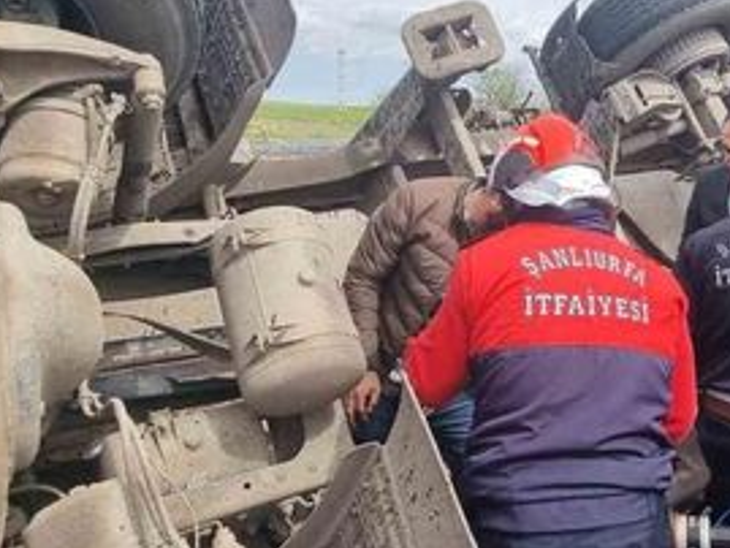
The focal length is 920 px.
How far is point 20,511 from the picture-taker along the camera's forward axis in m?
1.96

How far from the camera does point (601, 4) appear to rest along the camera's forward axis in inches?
197

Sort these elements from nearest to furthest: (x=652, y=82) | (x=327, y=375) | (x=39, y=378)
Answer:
(x=39, y=378), (x=327, y=375), (x=652, y=82)

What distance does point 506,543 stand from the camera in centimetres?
205

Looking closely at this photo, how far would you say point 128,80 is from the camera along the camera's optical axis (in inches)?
75.6

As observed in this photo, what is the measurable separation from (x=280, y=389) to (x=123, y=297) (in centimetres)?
94

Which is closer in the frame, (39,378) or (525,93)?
(39,378)

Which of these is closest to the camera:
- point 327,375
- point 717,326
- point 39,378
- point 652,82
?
point 39,378

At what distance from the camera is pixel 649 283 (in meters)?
2.16

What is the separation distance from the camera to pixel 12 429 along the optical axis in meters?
1.52

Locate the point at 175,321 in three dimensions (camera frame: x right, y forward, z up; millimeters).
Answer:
(-492, 2623, -120)

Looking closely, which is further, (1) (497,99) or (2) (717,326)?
(1) (497,99)

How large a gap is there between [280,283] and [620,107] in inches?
119

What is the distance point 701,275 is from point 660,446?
2.75 feet

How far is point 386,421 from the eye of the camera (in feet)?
9.05

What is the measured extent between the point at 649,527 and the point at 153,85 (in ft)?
4.73

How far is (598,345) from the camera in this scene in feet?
6.77

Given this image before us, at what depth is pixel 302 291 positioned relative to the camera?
197 centimetres

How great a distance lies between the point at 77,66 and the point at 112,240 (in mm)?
571

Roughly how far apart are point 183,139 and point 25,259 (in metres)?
1.87

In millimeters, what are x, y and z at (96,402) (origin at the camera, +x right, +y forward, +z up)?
(-517, 1985, -249)

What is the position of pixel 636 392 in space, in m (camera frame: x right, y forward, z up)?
(0.62, 2.07, -0.27)

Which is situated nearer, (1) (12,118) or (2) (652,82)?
(1) (12,118)
